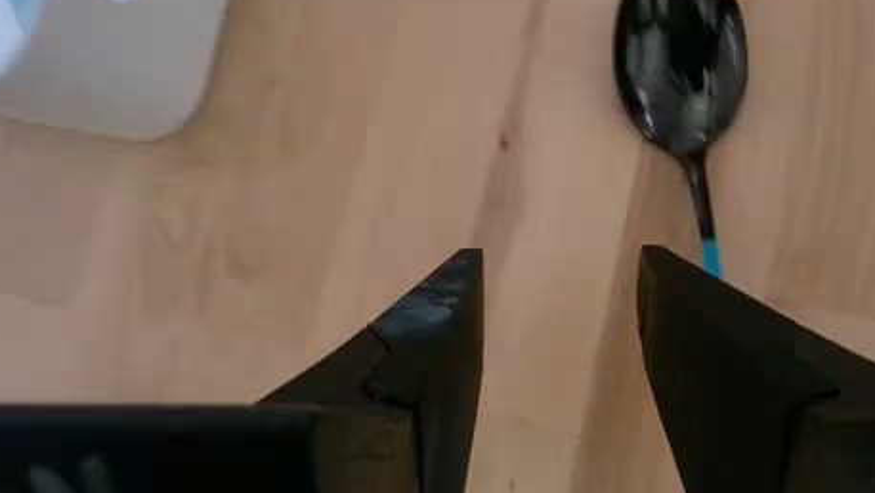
[request] Q: how far are the fingertips from the spoon at (684, 62)?
[reply] 106 mm
